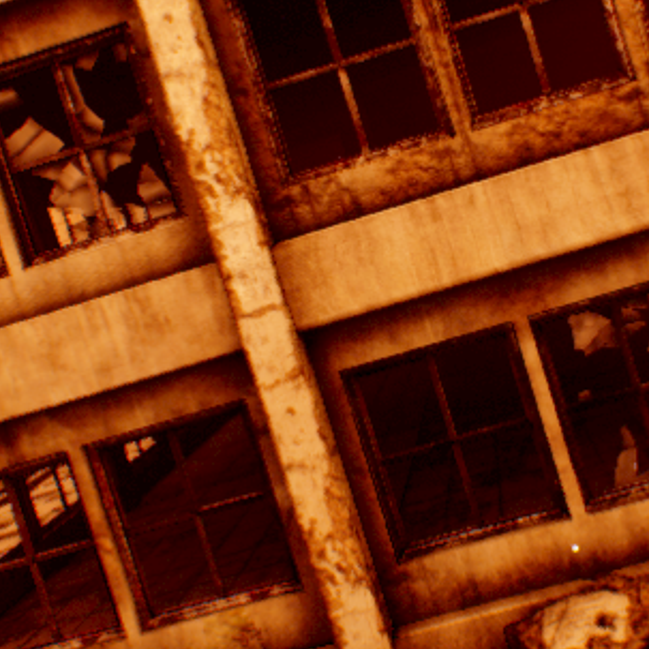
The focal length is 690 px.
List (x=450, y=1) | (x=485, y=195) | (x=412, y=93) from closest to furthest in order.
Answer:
(x=485, y=195) → (x=450, y=1) → (x=412, y=93)

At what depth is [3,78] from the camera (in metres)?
5.63

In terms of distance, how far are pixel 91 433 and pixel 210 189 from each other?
7.20ft

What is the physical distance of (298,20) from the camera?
7959mm

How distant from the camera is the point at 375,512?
5.49m

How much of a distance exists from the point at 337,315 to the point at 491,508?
9.82ft

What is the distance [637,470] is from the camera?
21.3 ft

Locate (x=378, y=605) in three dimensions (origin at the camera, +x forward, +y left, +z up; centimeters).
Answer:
(540, -45, -204)

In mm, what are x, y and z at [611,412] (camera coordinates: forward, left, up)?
(8157, -3546, -1059)

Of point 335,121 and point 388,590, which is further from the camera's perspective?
point 335,121

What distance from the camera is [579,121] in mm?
4639

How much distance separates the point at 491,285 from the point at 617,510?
194 cm

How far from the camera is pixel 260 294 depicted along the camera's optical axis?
5.19 meters

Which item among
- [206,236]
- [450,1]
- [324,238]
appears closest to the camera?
[324,238]

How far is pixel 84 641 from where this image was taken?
247 inches

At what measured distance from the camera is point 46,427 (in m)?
5.97

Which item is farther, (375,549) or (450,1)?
(450,1)

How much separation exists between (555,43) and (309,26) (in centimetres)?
545

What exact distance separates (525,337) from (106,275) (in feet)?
10.7

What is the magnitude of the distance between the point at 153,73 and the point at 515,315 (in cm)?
330

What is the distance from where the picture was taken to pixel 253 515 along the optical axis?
9.27 metres

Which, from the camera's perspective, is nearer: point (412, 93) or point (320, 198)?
point (320, 198)

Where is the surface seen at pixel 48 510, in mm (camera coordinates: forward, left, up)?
(15060, 5208, -3482)
